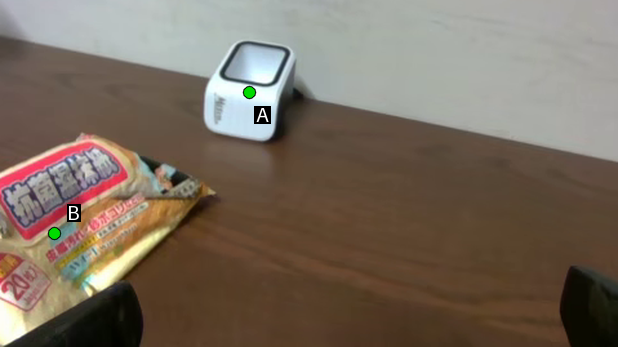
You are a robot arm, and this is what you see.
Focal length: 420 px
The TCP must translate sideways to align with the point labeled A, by 11 centimeters to the left.
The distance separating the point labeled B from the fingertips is 25 centimeters.
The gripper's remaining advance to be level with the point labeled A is 39 centimeters.
